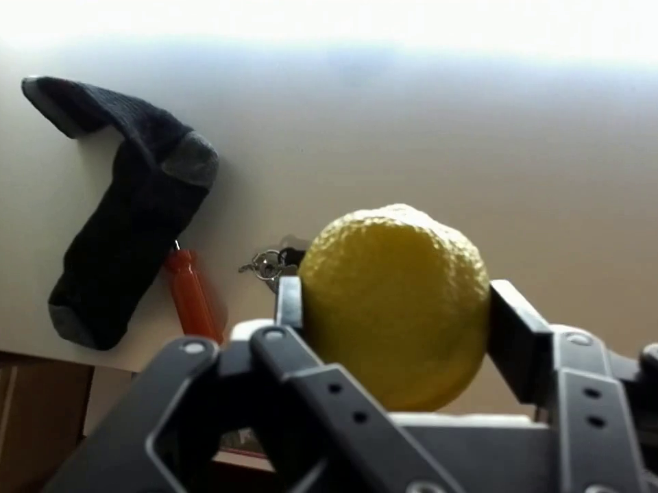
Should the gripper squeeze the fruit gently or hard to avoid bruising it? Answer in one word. Gently
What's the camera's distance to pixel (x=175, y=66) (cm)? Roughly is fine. 47 cm
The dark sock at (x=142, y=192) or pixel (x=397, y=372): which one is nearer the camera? pixel (x=397, y=372)
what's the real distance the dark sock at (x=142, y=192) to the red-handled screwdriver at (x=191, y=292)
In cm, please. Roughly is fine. 9 cm
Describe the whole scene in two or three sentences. A dark gripper is holding a round yellow fruit, which looks like a lemon, above a pale surface. On the left lies a dark sock with grey patches, partly covering a tool with a red-orange handle. A small metal ring, like one on a keychain, is partly hidden behind the fruit.
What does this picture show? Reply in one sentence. It shows a gripper holding a yellow fruit over a pale surface where a dark sock, a red-handled tool and a small metal ring are lying.
